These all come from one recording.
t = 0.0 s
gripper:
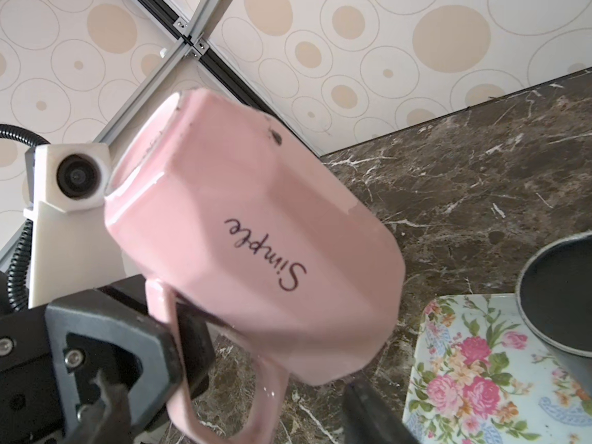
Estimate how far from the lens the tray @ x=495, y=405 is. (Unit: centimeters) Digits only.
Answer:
32.6
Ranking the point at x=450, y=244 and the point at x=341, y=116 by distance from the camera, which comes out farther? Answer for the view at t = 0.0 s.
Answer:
point at x=341, y=116
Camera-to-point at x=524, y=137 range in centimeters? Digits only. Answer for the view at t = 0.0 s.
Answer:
47.5
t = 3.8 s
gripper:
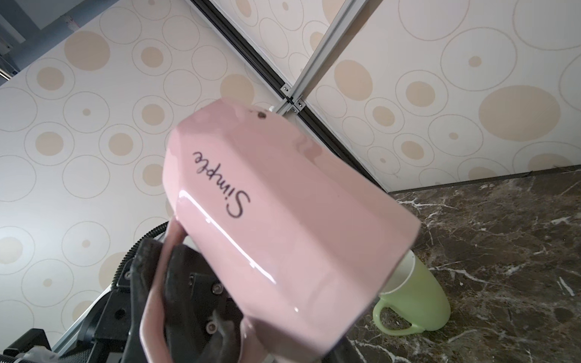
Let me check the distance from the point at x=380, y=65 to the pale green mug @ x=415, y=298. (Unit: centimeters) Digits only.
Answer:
42.5
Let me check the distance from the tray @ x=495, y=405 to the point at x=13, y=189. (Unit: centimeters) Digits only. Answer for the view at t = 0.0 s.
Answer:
76.1
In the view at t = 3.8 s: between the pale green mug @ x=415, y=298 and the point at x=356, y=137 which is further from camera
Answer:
point at x=356, y=137
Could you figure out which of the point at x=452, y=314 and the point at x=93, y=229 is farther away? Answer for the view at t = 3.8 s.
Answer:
point at x=93, y=229
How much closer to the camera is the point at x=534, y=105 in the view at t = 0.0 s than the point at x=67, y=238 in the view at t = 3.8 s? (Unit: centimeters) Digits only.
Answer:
9.6
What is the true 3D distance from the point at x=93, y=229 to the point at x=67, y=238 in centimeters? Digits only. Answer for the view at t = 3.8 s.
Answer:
5.9
